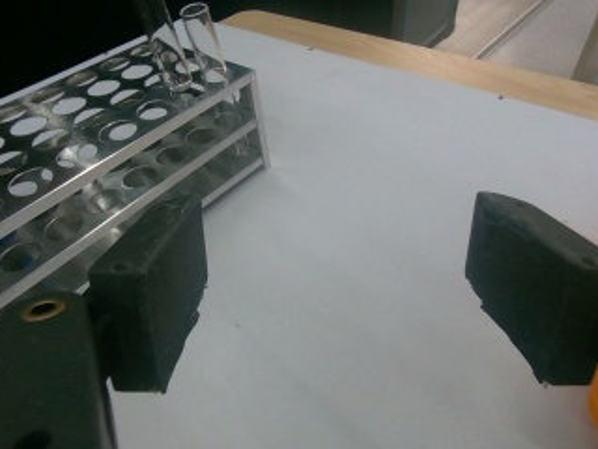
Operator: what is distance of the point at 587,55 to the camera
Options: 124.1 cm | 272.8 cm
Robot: 124.1 cm
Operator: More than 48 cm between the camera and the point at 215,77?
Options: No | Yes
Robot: No
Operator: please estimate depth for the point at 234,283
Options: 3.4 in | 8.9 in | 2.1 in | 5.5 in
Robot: 8.9 in
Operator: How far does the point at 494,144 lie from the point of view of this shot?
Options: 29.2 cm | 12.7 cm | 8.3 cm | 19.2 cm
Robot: 29.2 cm
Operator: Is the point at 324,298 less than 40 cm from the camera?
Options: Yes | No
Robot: Yes
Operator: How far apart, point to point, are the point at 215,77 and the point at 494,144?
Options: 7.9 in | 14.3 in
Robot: 7.9 in
